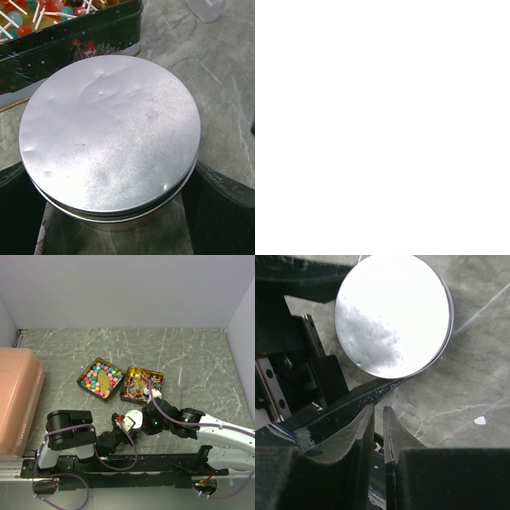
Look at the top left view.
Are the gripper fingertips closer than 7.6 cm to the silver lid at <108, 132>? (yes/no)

yes

